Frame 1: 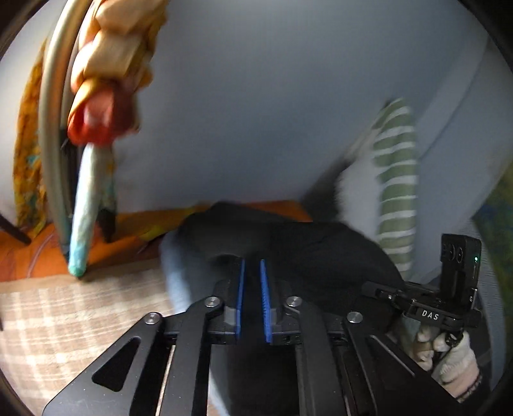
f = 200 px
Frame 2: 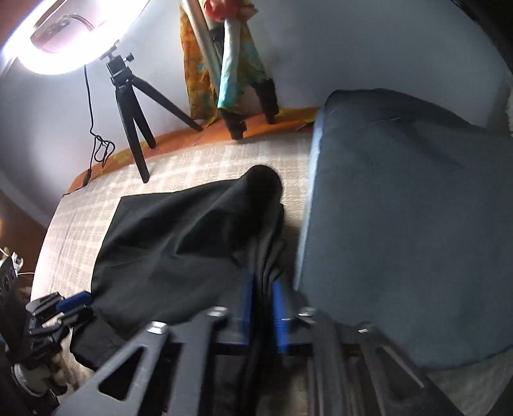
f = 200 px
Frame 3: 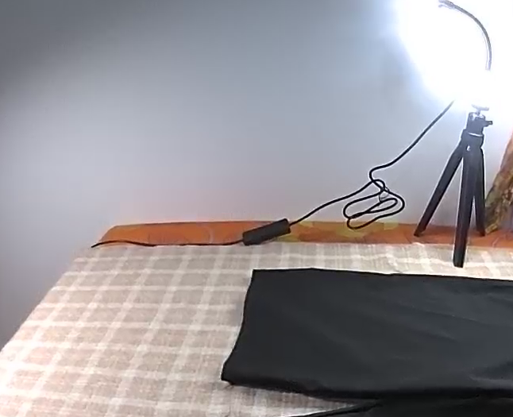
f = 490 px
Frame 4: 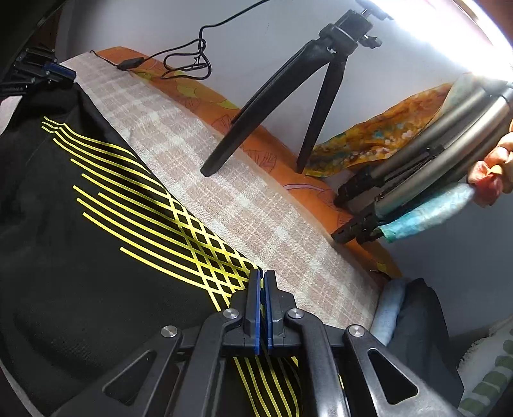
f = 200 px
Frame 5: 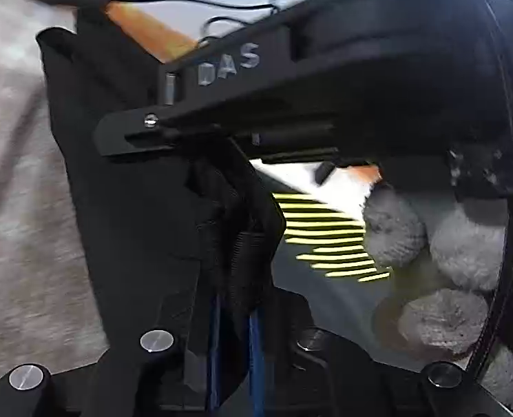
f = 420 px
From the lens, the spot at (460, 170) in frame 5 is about 9.7 centimeters away.
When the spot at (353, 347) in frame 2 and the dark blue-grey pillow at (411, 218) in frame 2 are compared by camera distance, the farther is the dark blue-grey pillow at (411, 218) in frame 2.
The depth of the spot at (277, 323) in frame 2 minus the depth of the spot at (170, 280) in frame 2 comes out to -7.5 centimeters.
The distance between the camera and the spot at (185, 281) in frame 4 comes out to 11.8 centimeters.
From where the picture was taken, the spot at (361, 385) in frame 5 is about 7.0 centimeters away.
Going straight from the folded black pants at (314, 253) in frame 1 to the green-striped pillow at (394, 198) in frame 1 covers 32.3 centimeters.
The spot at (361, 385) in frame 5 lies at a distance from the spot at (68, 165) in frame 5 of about 17.7 centimeters.
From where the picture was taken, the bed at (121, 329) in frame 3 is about 52.7 centimeters away.
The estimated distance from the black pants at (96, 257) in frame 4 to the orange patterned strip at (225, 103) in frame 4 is 25.8 centimeters.
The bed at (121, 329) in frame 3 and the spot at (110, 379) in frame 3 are 8.5 centimeters apart.
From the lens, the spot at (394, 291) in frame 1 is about 17.2 centimeters away.
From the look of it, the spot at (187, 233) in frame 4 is 13.2 centimeters from the camera.
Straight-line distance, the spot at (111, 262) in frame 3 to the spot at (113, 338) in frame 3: 19.3 centimeters.
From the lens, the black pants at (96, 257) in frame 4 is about 9.4 centimeters away.
